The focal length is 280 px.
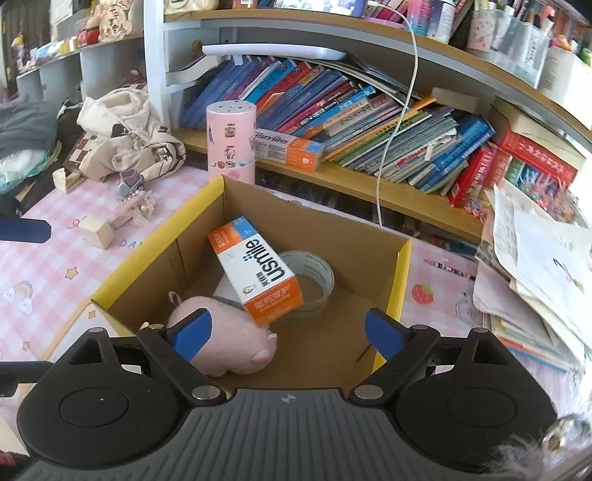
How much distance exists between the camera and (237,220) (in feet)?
1.131

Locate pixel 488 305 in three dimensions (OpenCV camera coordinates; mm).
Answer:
(273, 79, 296)

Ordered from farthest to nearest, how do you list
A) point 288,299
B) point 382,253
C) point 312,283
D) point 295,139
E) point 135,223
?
point 295,139, point 135,223, point 312,283, point 382,253, point 288,299

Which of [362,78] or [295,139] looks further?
[295,139]

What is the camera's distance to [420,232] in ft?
1.675

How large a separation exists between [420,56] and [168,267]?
51.4 cm

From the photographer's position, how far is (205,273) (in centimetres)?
36.4

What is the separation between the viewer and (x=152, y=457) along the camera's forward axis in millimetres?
32

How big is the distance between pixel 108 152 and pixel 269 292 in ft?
1.561

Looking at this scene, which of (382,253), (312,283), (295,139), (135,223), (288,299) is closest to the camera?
(288,299)

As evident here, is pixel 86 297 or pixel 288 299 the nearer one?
pixel 288 299

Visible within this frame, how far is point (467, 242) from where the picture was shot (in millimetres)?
451

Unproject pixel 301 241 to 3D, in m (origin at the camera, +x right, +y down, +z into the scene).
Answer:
(0.018, -0.007, 0.340)

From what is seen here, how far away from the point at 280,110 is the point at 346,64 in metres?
0.161

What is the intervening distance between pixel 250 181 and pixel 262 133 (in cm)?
11.9

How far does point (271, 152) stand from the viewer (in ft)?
1.658

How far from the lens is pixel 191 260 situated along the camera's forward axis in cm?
32.4

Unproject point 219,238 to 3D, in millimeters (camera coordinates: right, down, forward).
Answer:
(-81, -10, 325)

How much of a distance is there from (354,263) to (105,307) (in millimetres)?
272

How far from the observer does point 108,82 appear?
0.658 m

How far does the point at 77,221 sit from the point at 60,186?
0.162m

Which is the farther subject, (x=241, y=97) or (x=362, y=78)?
(x=241, y=97)

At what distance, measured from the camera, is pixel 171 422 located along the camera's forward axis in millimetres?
42
